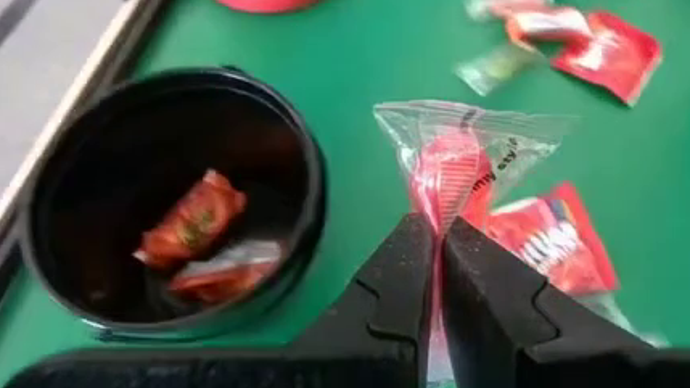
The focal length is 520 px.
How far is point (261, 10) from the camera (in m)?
0.48
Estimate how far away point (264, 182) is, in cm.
37.7
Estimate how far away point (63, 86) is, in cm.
147.0
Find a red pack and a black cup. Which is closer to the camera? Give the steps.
Red pack: at (613, 60), depth ≈ 44.9 cm
Black cup: at (187, 123), depth ≈ 33.0 cm
Comparison: 33.0 < 44.9
Closer to the camera: black cup
